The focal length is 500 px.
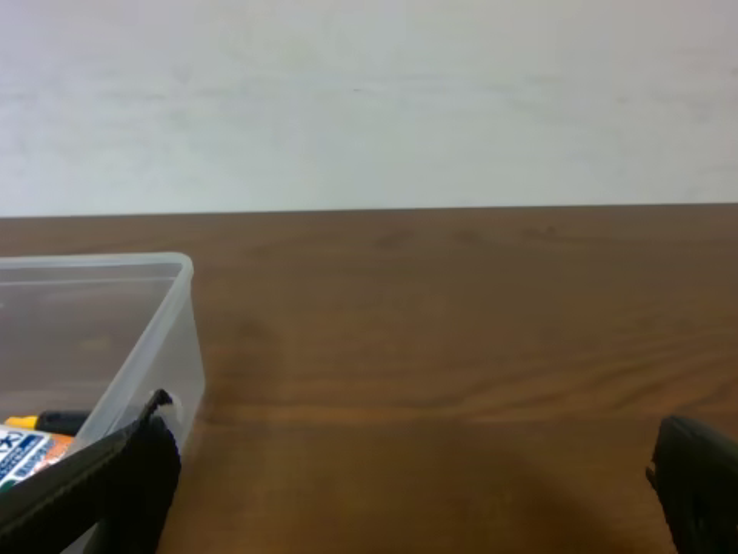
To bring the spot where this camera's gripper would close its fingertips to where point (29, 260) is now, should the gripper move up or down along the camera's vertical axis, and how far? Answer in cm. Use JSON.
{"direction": "up", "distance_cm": 4.4}

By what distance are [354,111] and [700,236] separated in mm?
410

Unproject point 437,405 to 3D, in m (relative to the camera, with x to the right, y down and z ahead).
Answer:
(0.047, 0.086, 0.333)

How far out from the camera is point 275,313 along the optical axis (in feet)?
1.435

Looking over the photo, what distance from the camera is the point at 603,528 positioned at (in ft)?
0.823

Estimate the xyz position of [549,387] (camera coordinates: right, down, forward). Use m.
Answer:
(0.128, 0.078, 0.342)

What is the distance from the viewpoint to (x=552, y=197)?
60.2cm

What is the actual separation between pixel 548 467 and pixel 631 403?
0.085 meters

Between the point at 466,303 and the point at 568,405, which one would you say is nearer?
the point at 568,405

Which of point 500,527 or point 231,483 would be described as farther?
point 231,483

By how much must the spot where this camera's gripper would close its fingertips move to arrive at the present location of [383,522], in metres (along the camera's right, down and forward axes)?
(0.000, 0.096, 0.170)

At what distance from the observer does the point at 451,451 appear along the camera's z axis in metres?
0.300

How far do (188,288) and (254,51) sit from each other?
0.331 m

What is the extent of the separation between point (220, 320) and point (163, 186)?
259mm

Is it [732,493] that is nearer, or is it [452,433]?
[732,493]

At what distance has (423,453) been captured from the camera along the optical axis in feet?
0.990

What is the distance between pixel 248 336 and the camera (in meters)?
0.411

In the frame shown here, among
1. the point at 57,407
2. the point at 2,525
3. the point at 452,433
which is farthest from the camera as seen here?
the point at 57,407

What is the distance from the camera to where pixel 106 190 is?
2.028 ft

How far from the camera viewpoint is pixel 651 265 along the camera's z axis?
477 millimetres

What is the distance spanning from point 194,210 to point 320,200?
6.09 inches

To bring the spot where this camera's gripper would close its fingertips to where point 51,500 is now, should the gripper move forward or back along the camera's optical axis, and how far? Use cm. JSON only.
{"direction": "back", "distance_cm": 2.7}

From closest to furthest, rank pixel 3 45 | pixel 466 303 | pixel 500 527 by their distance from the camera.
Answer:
pixel 500 527 → pixel 466 303 → pixel 3 45

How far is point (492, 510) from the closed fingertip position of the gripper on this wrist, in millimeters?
203

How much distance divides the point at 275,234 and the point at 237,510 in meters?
0.343

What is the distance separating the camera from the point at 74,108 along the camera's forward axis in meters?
0.567

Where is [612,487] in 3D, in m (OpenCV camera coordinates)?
(0.138, 0.119, 0.271)
